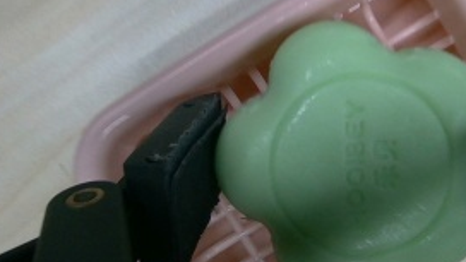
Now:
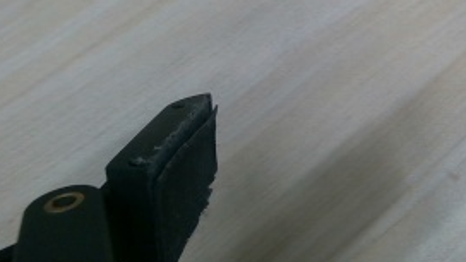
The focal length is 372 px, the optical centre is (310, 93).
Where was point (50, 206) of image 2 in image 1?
on the gripper
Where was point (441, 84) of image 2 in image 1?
out of view
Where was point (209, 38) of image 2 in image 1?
out of view
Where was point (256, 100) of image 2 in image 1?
out of view
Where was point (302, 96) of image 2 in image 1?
out of view
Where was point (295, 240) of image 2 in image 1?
out of view
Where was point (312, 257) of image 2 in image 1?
out of view
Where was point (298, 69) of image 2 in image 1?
out of view
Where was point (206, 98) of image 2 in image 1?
on the gripper
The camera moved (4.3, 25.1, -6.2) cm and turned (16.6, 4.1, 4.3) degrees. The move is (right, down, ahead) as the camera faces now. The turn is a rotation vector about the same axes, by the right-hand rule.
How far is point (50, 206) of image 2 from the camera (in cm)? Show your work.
In image 1: it moves with the camera, so can't triangulate
Estimated depth ≈ 6.2 cm
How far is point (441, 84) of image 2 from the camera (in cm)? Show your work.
In image 1: out of view, so can't triangulate
Estimated depth ≈ 13.6 cm
